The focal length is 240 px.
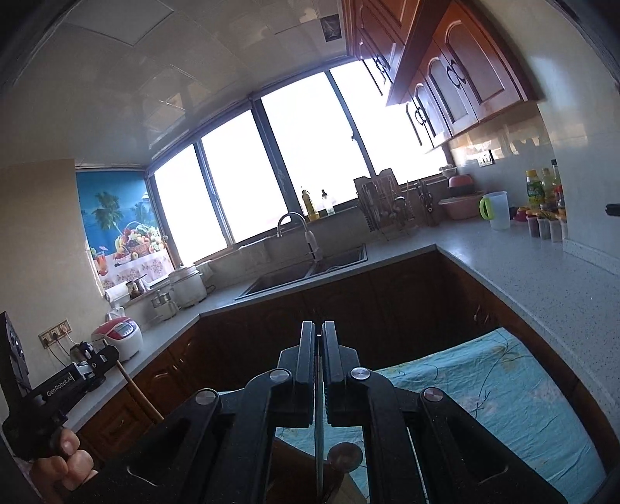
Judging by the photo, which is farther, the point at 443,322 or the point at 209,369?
the point at 209,369

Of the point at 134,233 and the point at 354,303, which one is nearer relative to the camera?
the point at 354,303

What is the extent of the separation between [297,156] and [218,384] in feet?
5.720

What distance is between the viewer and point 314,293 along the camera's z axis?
1197mm

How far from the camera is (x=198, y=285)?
1723mm

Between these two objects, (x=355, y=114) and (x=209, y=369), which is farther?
(x=355, y=114)

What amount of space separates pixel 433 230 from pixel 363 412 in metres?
1.395

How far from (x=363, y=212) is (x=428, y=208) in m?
0.412

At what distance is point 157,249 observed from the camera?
1928 mm

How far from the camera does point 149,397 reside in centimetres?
81.1

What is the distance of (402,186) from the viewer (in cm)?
154.0

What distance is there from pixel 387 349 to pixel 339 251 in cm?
72.5

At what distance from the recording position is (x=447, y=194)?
1331mm

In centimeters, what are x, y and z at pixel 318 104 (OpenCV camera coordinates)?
(2.6, -129.1, 158.8)

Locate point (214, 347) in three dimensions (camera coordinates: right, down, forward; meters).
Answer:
(-0.659, 0.533, 1.398)

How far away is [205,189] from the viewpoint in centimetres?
192.5

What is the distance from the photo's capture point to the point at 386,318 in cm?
116.2

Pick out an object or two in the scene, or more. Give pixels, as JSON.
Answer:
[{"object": "thin metal handle", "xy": [319, 438]}]
